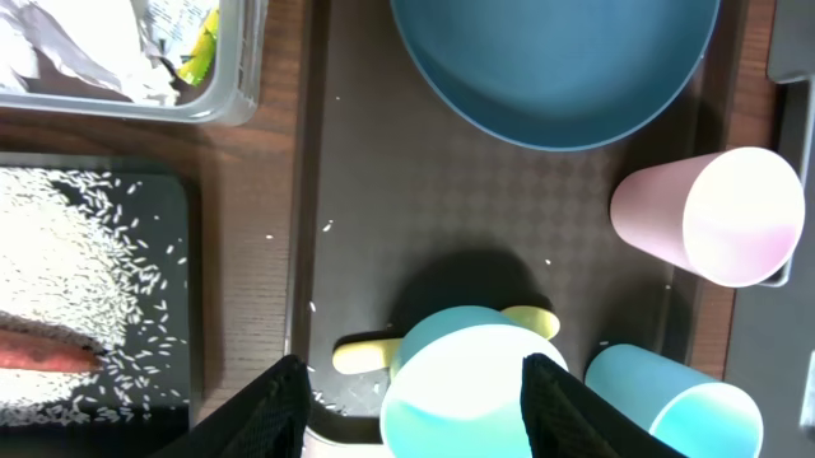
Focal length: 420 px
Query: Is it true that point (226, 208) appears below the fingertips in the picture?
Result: no
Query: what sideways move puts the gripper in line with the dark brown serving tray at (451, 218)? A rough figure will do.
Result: 3cm right
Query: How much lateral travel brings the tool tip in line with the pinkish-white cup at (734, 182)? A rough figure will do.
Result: 19cm right
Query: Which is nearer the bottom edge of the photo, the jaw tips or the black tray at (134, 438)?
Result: the black tray at (134, 438)
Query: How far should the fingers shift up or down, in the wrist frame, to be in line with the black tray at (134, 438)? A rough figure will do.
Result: 17cm down
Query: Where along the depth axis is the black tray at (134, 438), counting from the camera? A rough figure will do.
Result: 27cm
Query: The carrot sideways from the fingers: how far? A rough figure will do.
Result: 22cm left
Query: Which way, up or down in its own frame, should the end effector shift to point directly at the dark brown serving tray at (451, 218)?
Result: down
